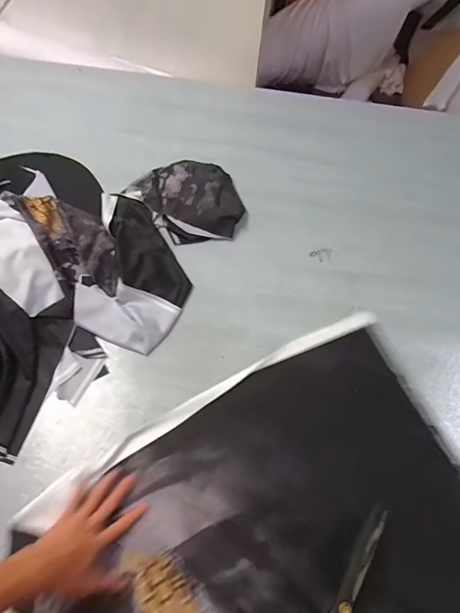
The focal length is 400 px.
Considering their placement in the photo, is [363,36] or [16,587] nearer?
[16,587]

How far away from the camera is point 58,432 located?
2.204 feet

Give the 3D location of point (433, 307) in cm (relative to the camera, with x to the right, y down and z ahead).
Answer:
(43.2, 0.2, 84.1)

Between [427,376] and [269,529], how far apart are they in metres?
0.398

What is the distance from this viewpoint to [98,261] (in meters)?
0.799

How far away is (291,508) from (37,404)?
461mm

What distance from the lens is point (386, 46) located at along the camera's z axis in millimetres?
2008

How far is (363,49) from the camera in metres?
2.014

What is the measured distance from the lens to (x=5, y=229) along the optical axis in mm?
762

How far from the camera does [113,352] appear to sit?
0.731 m

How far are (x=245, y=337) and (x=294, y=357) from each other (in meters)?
0.097

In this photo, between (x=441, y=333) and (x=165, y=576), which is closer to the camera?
(x=165, y=576)

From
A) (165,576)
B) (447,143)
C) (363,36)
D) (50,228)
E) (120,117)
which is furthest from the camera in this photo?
(363,36)

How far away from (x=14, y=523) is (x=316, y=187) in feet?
3.209

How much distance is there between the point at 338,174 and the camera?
106.3 cm

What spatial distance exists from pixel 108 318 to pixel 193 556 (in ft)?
1.382

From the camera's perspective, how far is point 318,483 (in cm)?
65.9

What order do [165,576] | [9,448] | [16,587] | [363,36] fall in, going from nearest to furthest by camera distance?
[16,587]
[165,576]
[9,448]
[363,36]

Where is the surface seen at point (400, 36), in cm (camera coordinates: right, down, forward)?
(90.0, -142.7, 209.3)

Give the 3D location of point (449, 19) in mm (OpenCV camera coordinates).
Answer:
(947, -1244, 1712)

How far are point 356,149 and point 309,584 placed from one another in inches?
38.73

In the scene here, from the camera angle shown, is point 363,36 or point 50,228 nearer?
point 50,228

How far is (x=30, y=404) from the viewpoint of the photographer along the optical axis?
0.683 m
